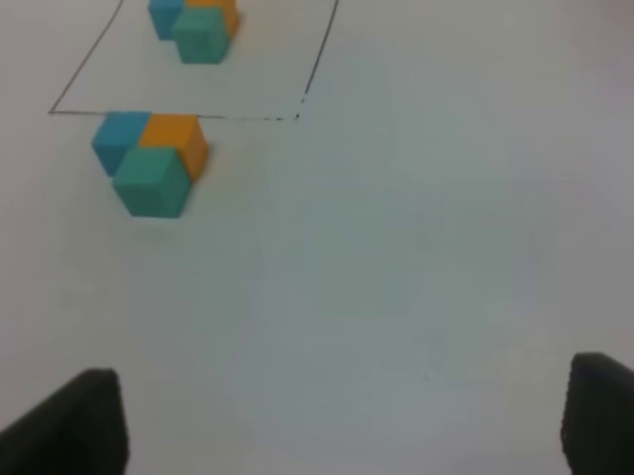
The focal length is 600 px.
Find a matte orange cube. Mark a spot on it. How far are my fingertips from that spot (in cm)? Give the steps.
Where the fingertips would meet: pixel (331, 388), depth ≈ 12.0 cm
Matte orange cube: pixel (174, 131), depth ≈ 48.3 cm
Forward = object depth − fingertip depth = 48.3 − 12.0 = 36.3 cm
Right of the fingertips ≈ -11.8 cm
Down from the fingertips ≈ -11.6 cm
Total distance = √(forward² + right² + down²) = √(36.3² + (-11.8)² + (-11.6)²) = 39.9 cm
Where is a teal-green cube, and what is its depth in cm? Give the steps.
Pixel: (153, 183)
Edge pixels: (113, 182), (190, 182)
Span in pixels = 190 − 113 = 77 px
Real span ≈ 6.0 cm
Depth = focal length × real span ÷ span in pixels = 600 × 6.0 ÷ 77 = 46.8 cm
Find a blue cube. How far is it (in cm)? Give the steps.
Pixel: (120, 133)
Edge pixels: (102, 163), (132, 112)
Span in pixels = √((132 − 102)² + (163 − 112)²) = 59 px
Real span ≈ 4.9 cm
Depth = focal length × real span ÷ span in pixels = 600 × 4.9 ÷ 59 = 49.8 cm
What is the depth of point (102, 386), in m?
0.109
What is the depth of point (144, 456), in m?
0.359
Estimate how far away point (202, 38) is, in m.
0.569
